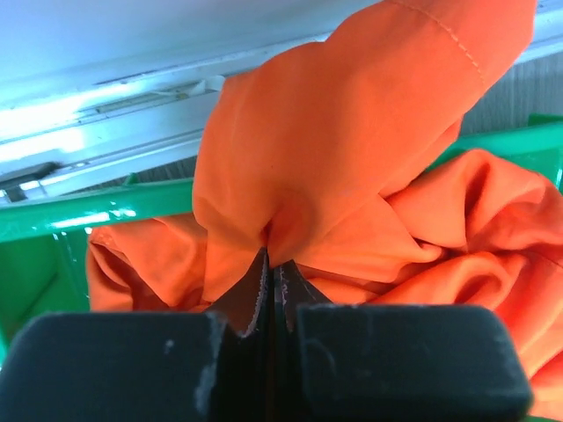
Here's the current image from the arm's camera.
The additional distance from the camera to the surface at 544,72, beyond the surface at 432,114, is 12 centimeters.
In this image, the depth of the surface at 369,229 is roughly 14 centimeters.
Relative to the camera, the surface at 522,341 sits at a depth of 15 centimeters.
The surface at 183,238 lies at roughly 16 centimeters from the camera.
